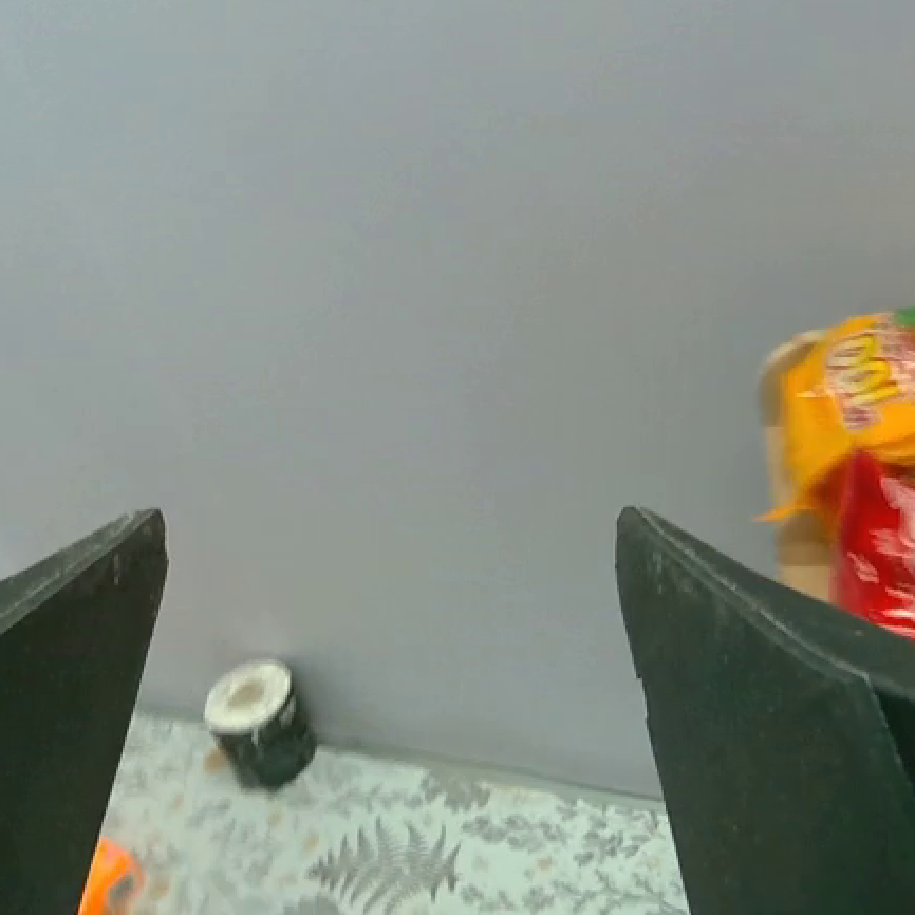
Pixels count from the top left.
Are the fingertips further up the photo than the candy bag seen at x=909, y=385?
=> No.
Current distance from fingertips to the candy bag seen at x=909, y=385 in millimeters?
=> It measures 322 mm.
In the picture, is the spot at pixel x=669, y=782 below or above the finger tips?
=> In the picture, the spot at pixel x=669, y=782 is below the finger tips.
